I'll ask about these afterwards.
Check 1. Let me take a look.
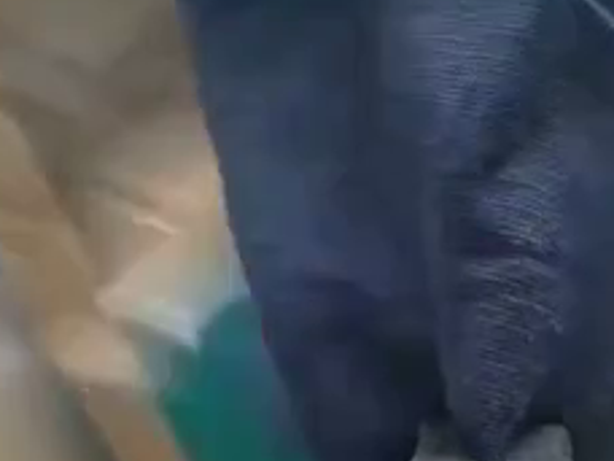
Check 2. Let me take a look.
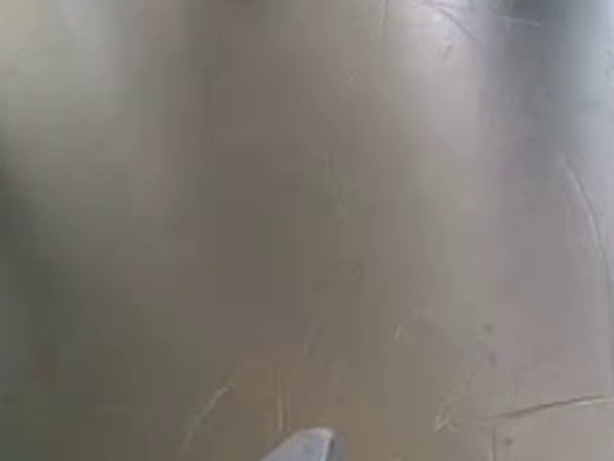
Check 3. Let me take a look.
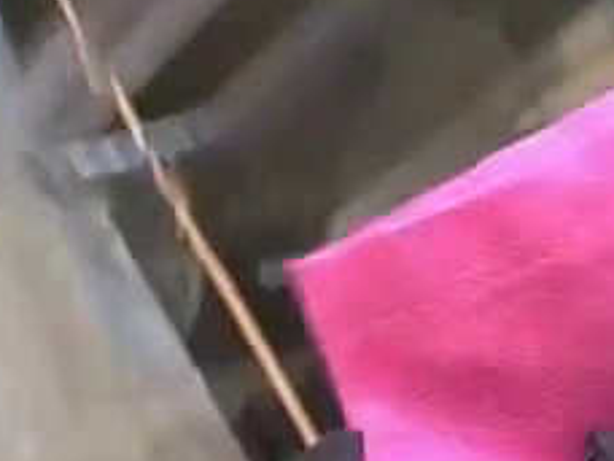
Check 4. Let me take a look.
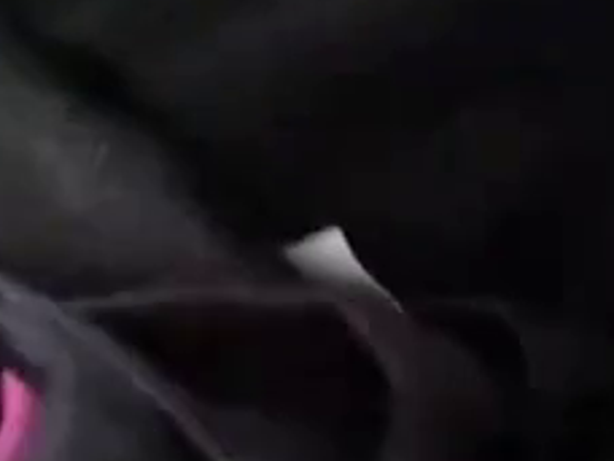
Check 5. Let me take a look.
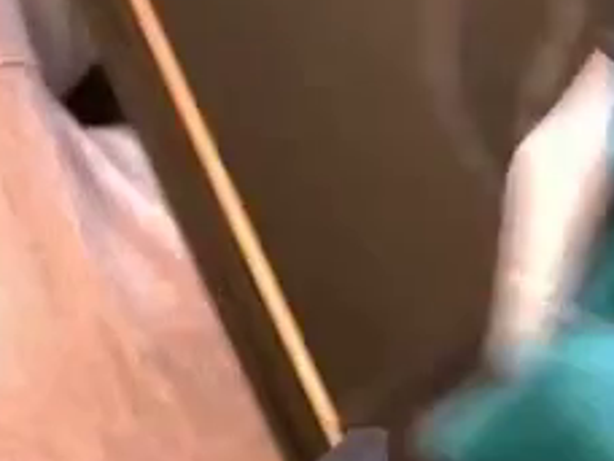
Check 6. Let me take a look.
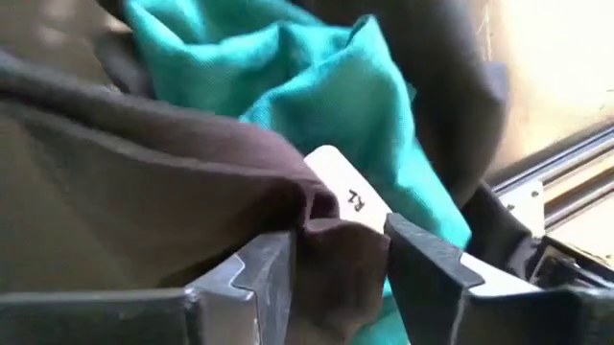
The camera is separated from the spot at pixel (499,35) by 25.5 cm.
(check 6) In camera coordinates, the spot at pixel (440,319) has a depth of 6.8 cm.
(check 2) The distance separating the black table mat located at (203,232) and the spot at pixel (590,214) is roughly 9.1 cm.
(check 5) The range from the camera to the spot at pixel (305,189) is 28.5 cm.
